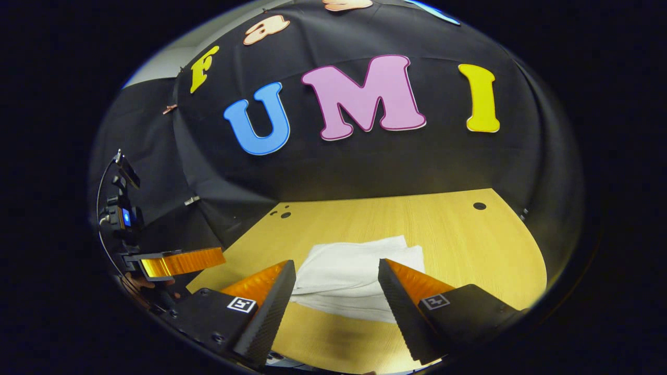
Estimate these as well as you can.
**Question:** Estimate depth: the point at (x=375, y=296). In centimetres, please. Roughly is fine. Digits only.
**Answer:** 31

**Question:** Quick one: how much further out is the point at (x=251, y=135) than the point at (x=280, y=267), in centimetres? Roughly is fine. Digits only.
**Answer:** 53

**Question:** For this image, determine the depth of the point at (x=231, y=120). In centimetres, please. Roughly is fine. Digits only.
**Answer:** 61

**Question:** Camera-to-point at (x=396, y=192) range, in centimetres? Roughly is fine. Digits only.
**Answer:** 74

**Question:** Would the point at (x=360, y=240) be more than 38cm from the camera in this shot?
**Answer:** yes

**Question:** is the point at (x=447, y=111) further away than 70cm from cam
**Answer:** no

